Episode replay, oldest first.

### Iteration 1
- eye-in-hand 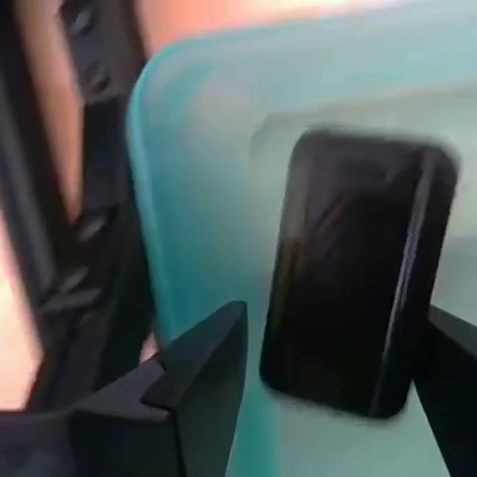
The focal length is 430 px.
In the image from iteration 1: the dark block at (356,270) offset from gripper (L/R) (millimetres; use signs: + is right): 4

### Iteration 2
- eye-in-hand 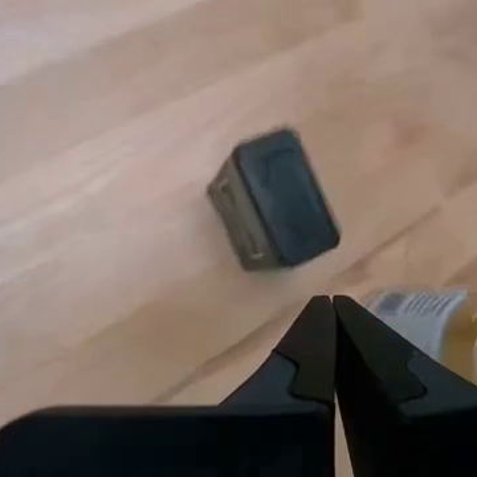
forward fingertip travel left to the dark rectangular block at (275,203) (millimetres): 78

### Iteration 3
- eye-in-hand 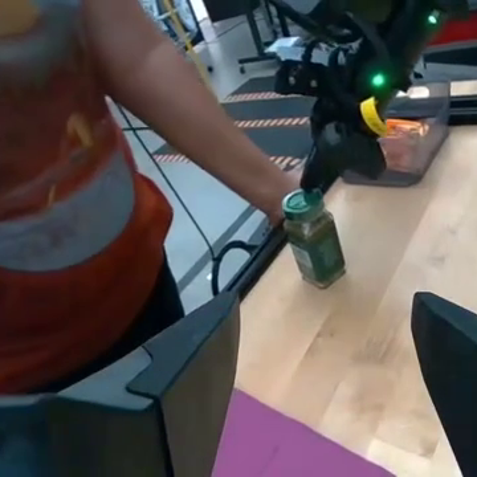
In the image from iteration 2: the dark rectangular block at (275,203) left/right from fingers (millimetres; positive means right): -14
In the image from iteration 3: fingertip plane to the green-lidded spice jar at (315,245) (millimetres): 351
